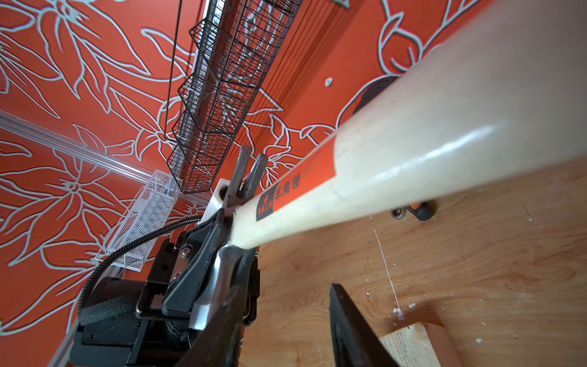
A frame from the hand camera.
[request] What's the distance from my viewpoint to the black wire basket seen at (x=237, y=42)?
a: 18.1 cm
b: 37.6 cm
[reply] b: 37.6 cm
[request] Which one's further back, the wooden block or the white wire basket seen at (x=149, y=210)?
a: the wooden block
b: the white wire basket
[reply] b: the white wire basket
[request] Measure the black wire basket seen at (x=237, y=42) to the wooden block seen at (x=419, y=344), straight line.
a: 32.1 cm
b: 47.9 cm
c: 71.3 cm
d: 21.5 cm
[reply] b: 47.9 cm
